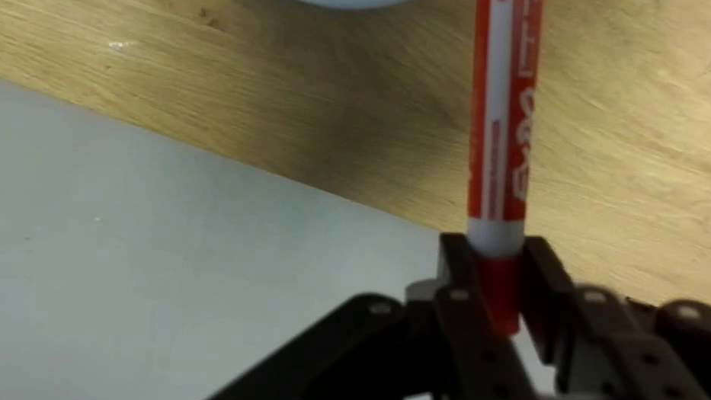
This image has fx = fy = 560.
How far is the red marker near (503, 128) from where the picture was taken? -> The depth is 5.7 in.
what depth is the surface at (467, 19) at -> Looks like 12.2 in.
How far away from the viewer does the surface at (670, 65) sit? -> Maybe 12.8 in.
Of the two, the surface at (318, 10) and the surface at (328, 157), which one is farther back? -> Probably the surface at (328, 157).
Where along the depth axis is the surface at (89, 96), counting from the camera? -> Roughly 13.8 in.
